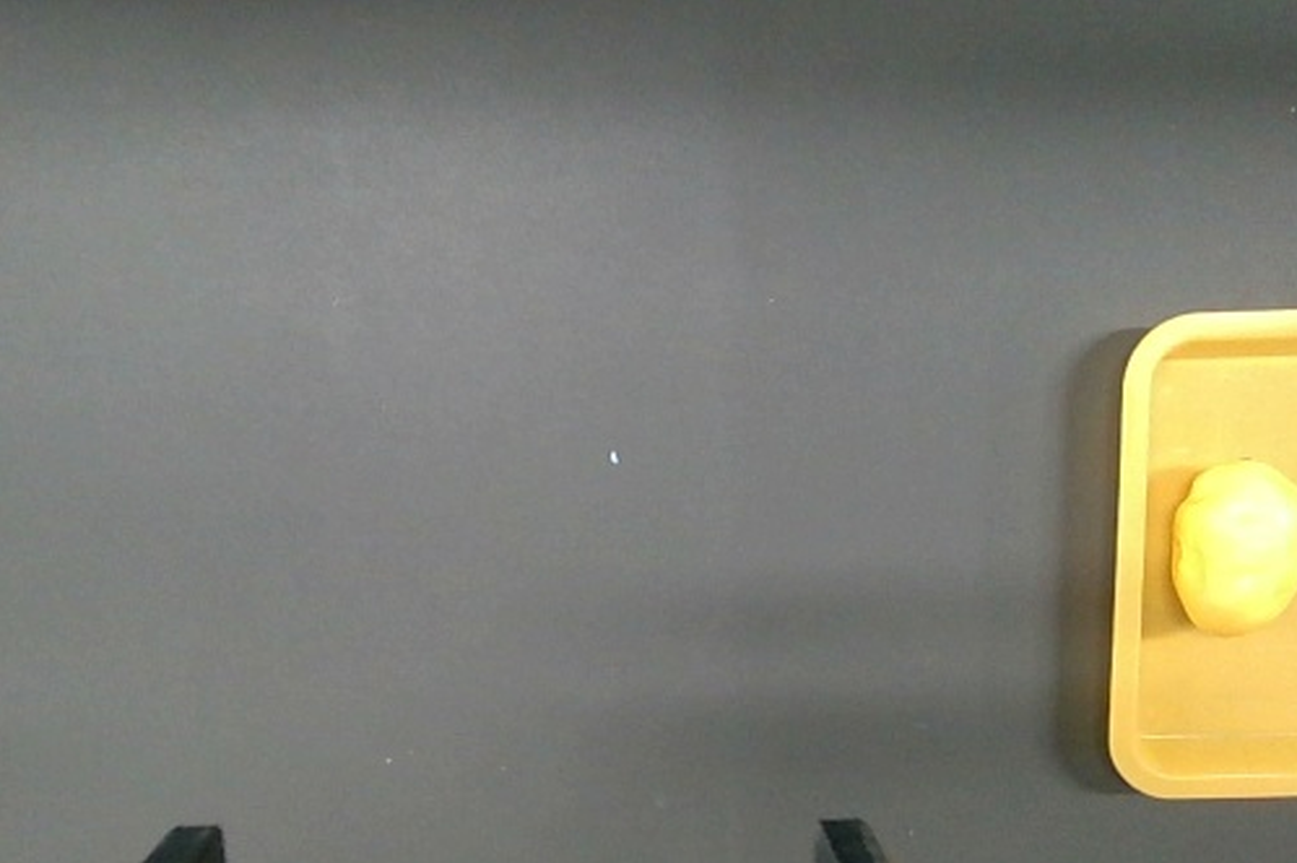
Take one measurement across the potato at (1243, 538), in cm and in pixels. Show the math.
Real size ~ 9.2 cm
Endpoints: (1243, 461), (1243, 632)
Size in the image = 632 - 461 = 171 px
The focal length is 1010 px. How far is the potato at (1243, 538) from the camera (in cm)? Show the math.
Distance from the camera = focal length * real size / size in the image = 1010 * 9.2 / 171 = 54.3 cm
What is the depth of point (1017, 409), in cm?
54.7
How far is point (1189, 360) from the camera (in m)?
0.54
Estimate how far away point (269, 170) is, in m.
0.54
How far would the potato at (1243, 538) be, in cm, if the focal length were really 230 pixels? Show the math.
Distance from the camera = focal length * real size / size in the image = 230 * 9.2 / 171 = 12.4 cm
